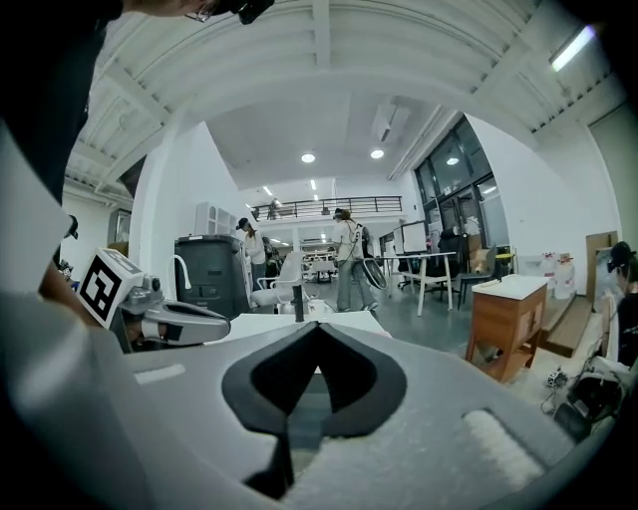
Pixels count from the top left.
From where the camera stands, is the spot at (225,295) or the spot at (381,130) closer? spot at (225,295)
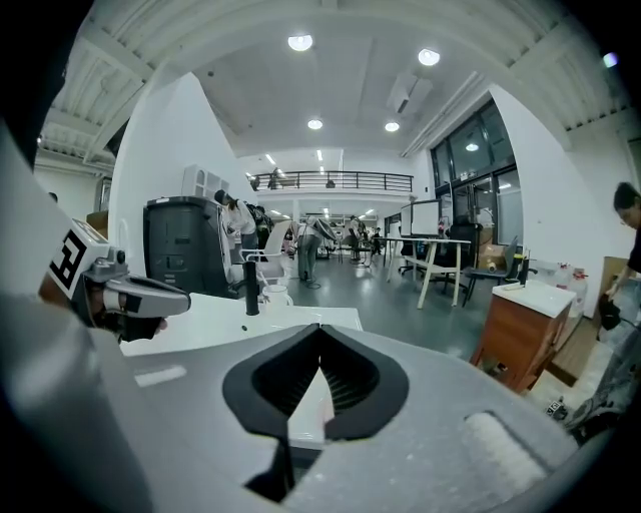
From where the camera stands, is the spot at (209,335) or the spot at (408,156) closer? spot at (209,335)
